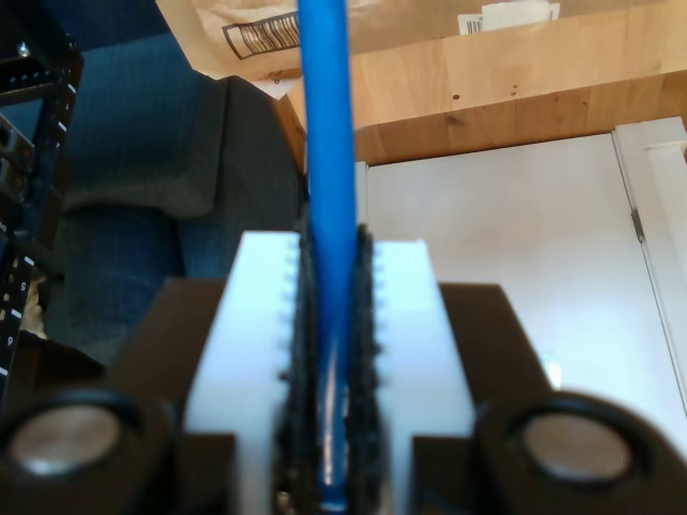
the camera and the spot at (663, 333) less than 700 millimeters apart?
no
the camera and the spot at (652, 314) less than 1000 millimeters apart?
no
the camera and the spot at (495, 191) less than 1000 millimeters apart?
no
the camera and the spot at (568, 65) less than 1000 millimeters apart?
yes
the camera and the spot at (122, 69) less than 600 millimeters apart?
no
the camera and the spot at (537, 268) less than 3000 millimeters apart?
yes
